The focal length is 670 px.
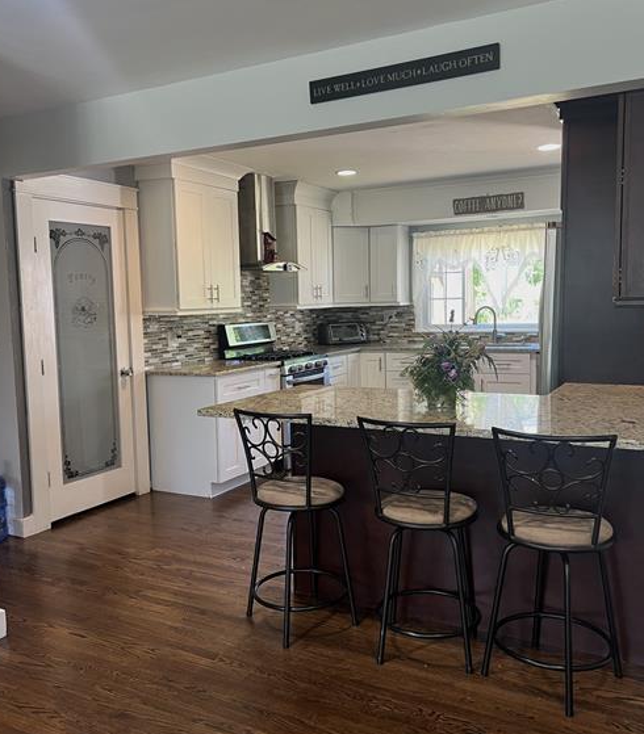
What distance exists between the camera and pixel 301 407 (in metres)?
2.99

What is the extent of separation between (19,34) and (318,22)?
3.85ft

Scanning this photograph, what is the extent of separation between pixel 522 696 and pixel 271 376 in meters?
3.41

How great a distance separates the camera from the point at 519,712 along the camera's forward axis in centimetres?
228

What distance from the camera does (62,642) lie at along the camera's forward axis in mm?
2847

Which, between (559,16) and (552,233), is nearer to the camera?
(559,16)

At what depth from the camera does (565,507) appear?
8.22ft

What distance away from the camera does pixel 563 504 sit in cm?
266

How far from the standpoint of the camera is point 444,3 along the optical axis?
7.92 feet

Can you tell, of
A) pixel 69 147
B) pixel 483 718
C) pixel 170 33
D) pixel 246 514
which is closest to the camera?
pixel 483 718

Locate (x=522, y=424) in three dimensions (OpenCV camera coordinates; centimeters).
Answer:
(75, 22, 252)

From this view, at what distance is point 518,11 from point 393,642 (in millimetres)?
2503

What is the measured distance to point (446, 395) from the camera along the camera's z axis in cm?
288

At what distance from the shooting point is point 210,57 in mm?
2901

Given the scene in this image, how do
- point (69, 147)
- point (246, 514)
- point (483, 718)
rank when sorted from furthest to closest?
1. point (246, 514)
2. point (69, 147)
3. point (483, 718)

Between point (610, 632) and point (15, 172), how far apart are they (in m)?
3.78

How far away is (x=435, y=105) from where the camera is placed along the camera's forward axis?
263 centimetres

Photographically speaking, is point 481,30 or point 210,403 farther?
point 210,403

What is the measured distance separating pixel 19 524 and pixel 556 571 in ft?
10.4

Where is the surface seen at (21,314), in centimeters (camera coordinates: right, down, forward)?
(-181, -32, 409)

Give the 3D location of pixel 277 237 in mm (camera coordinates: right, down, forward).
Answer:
(-404, -1195, 6205)

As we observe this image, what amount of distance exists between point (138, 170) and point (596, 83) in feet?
11.1

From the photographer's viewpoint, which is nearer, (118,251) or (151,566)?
(151,566)
